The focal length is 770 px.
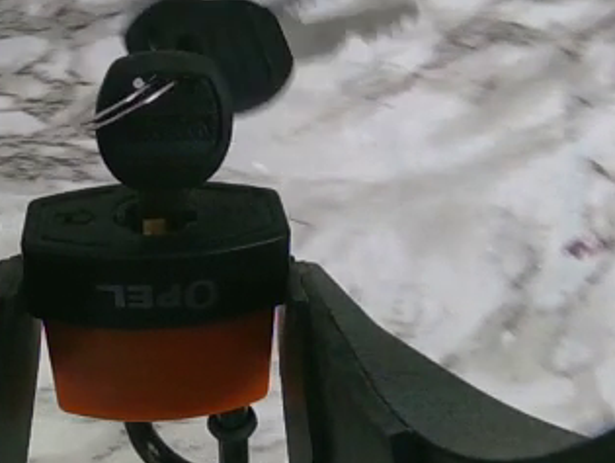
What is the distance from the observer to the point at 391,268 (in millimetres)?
309

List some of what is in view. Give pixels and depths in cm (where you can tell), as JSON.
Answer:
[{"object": "black shackle", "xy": [192, 456]}, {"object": "black-headed key", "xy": [163, 118], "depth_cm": 11.9}]

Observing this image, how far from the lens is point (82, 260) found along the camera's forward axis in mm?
118

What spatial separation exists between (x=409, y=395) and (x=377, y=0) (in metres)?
0.203

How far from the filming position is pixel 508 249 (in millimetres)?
324

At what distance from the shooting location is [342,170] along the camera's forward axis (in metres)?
0.285

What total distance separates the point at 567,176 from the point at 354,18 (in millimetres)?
115

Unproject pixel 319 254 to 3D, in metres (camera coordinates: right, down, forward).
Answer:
(0.004, 0.009, 0.296)

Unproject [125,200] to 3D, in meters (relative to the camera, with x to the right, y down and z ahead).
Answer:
(-0.033, -0.006, 0.137)

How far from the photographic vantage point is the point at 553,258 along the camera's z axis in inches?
13.16

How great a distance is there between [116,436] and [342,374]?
0.229 metres

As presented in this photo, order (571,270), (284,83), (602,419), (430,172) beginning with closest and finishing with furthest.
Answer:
(284,83), (430,172), (571,270), (602,419)

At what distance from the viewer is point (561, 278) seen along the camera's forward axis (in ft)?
1.114

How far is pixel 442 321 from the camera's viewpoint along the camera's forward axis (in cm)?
32.8

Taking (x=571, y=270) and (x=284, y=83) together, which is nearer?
(x=284, y=83)

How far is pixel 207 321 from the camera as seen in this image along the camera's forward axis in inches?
4.87

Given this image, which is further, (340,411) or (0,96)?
(0,96)

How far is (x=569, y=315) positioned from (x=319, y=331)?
0.876 ft
